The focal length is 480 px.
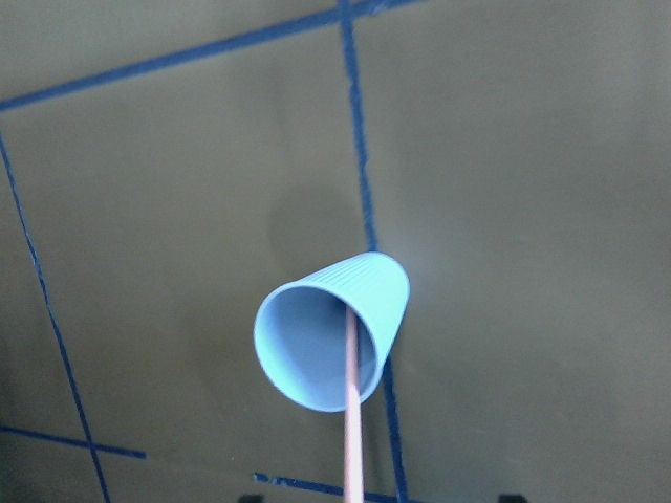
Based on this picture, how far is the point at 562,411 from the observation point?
1.186 ft

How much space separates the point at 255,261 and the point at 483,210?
0.199 metres

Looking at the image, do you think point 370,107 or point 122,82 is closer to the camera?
point 370,107

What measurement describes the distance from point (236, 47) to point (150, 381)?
1.144 feet

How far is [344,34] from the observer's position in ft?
1.158

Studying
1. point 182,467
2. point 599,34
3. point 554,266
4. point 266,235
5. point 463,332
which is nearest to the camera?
point 599,34

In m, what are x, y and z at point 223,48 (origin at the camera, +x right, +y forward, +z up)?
(-0.090, 0.385, 0.160)

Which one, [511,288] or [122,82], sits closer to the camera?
[511,288]

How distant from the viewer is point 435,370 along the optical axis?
1.282 ft

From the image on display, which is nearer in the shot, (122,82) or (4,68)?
(122,82)

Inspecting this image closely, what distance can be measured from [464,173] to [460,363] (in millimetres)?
148

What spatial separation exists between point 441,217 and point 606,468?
0.737 ft

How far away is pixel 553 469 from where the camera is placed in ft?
1.226

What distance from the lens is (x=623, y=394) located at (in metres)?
0.344

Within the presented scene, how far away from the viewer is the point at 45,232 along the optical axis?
1.678 ft

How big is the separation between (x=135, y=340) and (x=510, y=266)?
37.9 cm

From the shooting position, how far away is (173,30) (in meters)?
0.397

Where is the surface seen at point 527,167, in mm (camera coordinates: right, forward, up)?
(130, 330, 56)

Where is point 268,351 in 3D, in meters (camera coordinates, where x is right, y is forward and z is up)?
(-0.043, 0.305, -0.064)

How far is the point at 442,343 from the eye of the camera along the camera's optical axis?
383mm

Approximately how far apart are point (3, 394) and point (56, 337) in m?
0.144

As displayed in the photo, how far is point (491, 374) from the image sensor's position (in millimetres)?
374

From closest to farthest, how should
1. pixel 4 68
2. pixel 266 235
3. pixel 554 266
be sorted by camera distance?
pixel 554 266 → pixel 266 235 → pixel 4 68
